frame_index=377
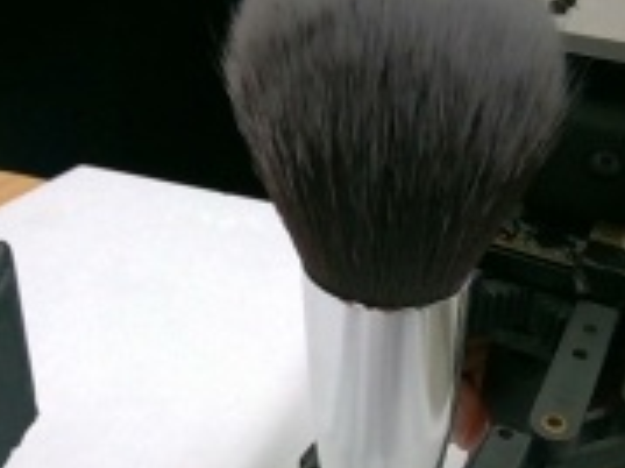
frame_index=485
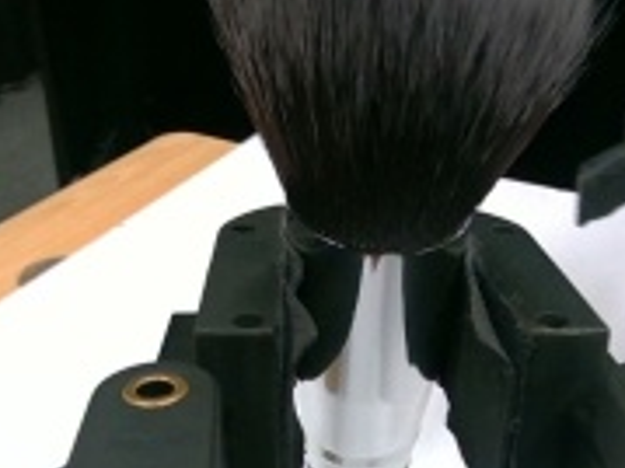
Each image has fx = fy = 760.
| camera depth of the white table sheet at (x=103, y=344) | 40.2 centimetres |
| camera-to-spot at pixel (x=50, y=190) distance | 208.0 centimetres |
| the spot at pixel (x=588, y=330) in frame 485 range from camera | 8.0 centimetres |
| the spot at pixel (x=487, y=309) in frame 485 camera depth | 9.3 centimetres |
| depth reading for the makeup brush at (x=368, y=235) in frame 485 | 9.0 centimetres |
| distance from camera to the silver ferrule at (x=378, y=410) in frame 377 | 9.2 centimetres |
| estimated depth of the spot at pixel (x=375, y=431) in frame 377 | 9.5 centimetres |
